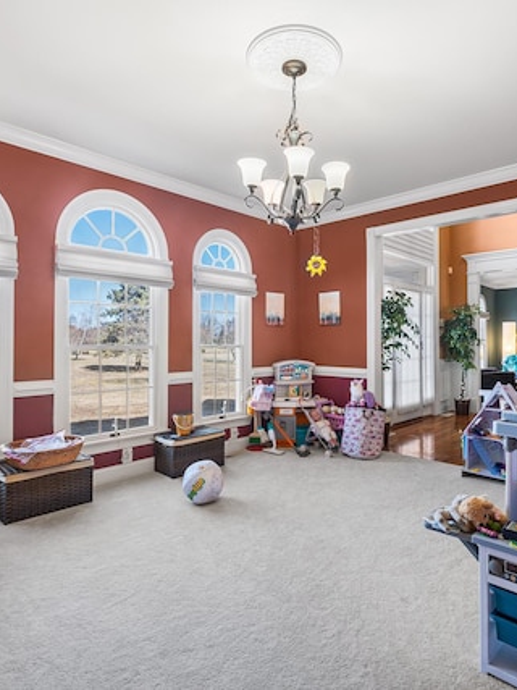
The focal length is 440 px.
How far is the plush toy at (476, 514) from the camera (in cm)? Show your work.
Edges: (455, 515), (506, 515)
Physical size ≈ 19.8 cm
Size in the image = 506 - 455 = 51 px
Distance = focal length * physical size / size in the image = 440 * 19.8 / 51 = 170.8 cm
